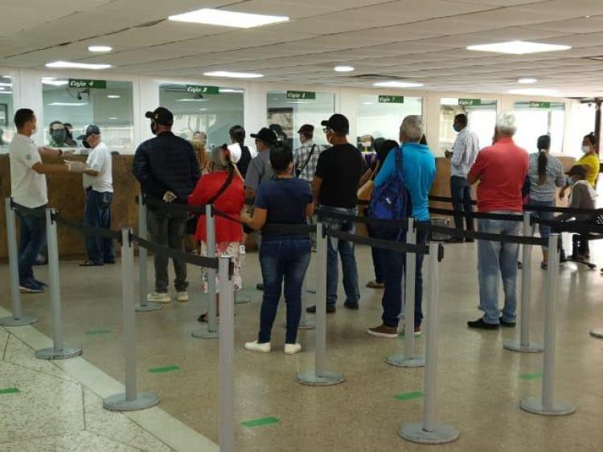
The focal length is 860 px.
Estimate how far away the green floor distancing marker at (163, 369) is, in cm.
611.7
